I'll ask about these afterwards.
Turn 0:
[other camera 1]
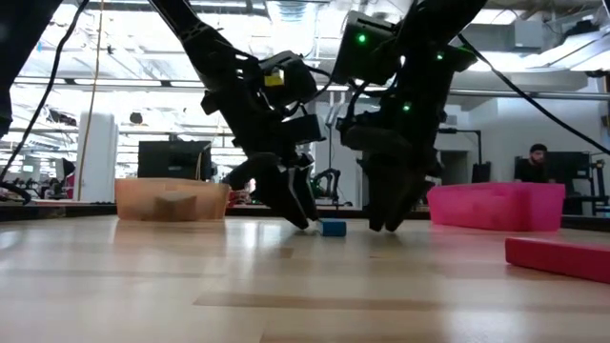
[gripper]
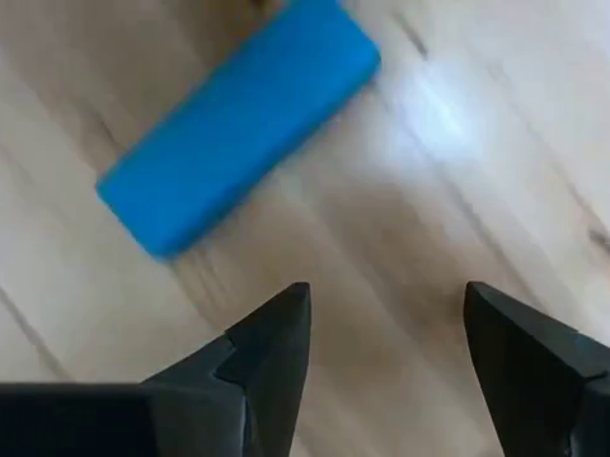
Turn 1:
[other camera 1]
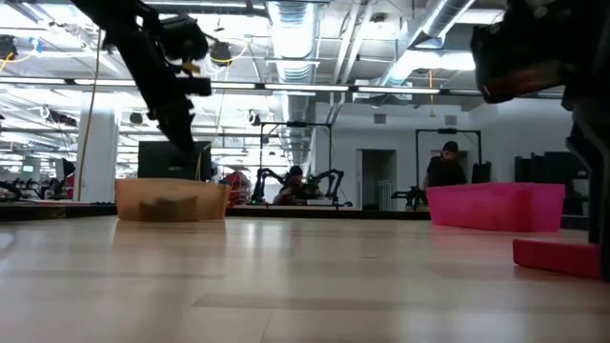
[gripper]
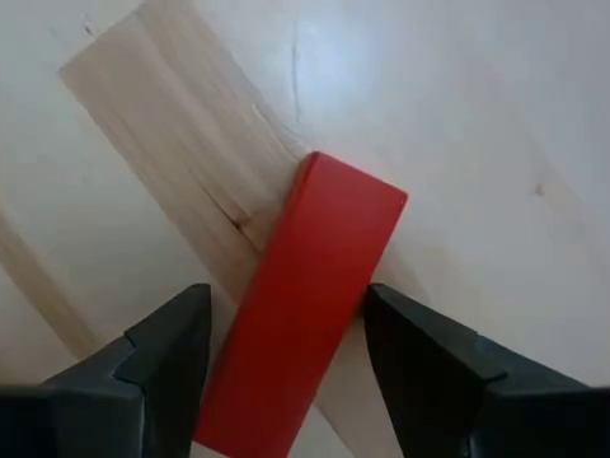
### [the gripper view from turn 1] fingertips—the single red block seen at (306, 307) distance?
Distance is 13 millimetres.

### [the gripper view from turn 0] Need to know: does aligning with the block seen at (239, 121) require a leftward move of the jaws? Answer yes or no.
Yes.

